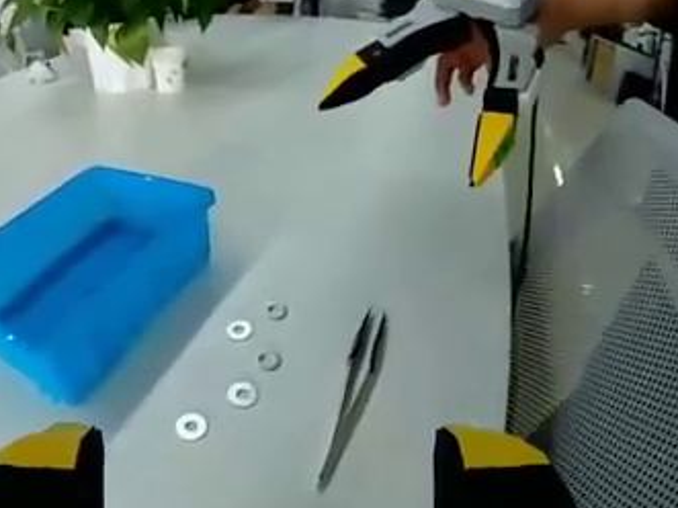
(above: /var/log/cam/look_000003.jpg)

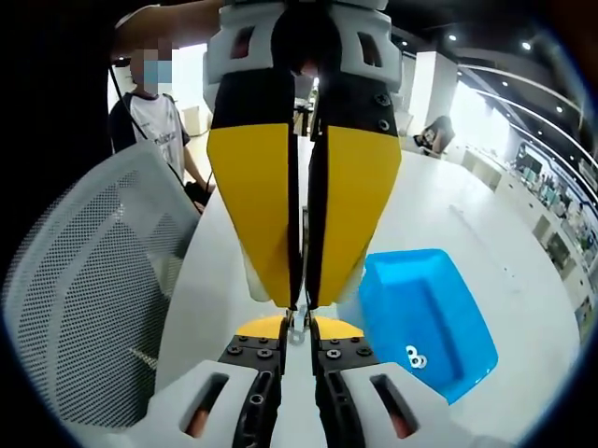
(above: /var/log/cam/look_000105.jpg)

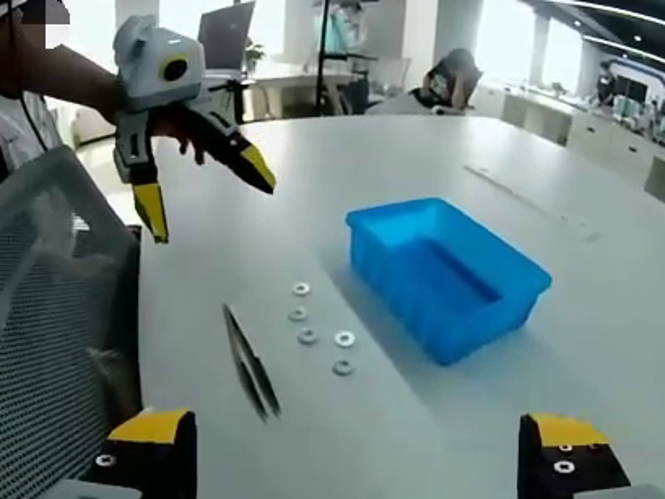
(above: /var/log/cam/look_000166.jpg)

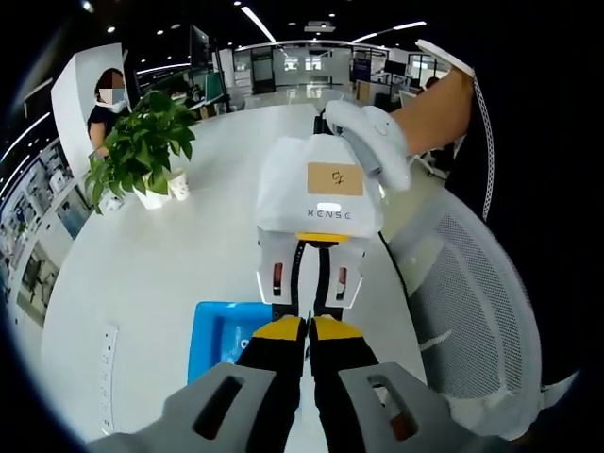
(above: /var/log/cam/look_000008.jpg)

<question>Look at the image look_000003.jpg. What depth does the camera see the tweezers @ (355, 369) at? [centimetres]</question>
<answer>23.8</answer>
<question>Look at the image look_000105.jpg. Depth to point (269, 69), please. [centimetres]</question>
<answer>4.4</answer>
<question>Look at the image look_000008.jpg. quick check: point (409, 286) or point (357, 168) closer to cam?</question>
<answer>point (357, 168)</answer>
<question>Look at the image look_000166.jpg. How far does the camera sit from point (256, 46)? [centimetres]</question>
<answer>285.6</answer>
